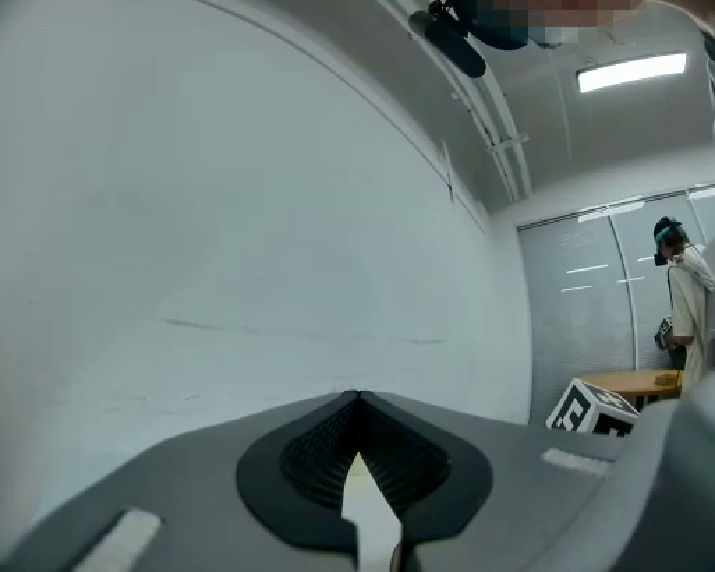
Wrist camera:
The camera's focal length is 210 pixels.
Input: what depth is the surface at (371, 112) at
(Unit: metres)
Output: 0.832 m
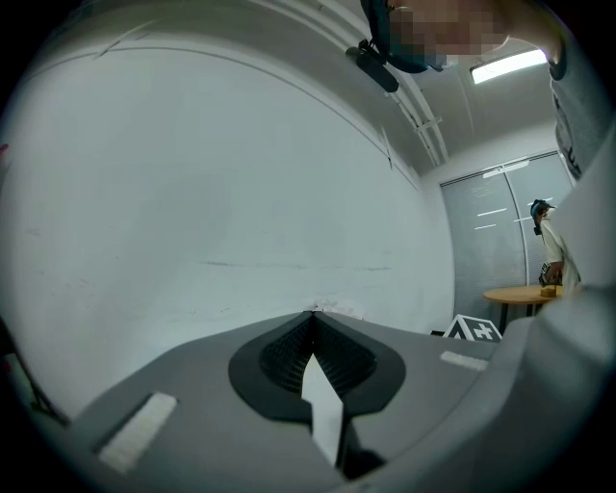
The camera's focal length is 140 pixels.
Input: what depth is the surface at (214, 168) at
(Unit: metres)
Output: 0.383 m
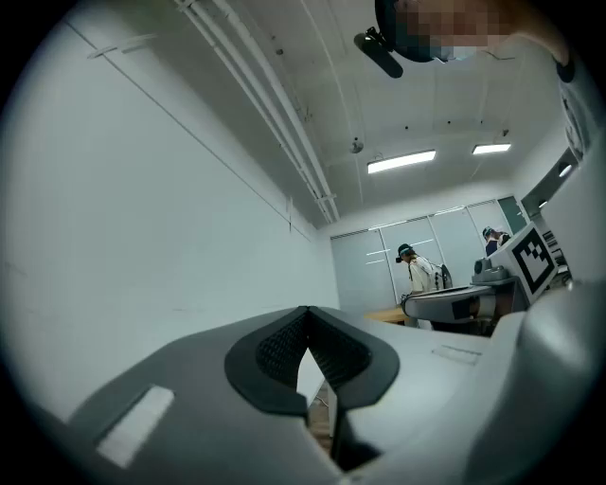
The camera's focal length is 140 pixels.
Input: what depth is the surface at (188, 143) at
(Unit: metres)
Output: 0.678 m
